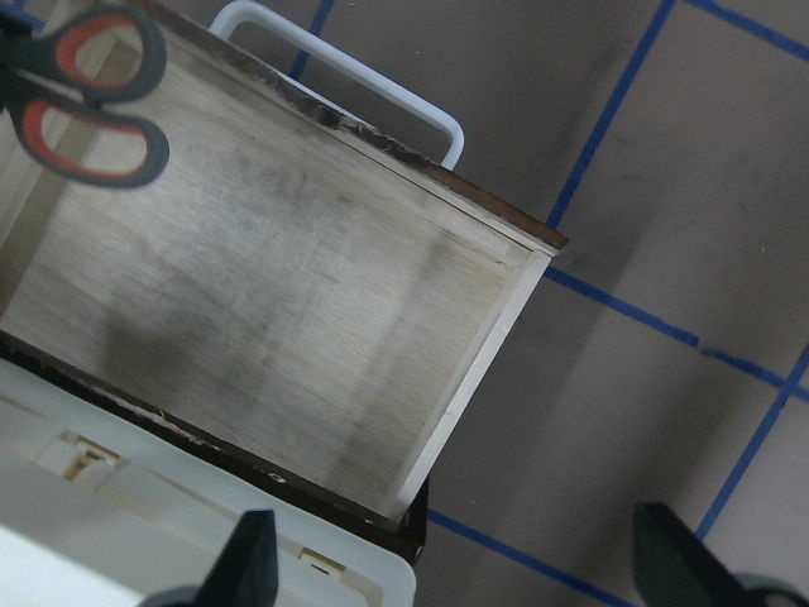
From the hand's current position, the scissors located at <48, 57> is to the left.
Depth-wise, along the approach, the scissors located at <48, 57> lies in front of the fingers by 13 cm.
